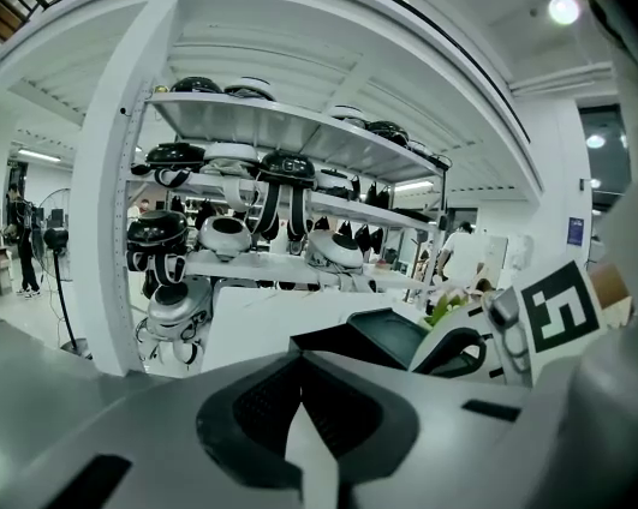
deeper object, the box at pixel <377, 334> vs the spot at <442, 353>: The box at pixel <377, 334>.
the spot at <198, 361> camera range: 78.3 cm.
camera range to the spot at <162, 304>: 73.3 cm.
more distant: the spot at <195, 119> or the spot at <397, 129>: The spot at <397, 129>.
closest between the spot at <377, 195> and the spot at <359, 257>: The spot at <359, 257>.
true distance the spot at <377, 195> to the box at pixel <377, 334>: 166.2 cm.
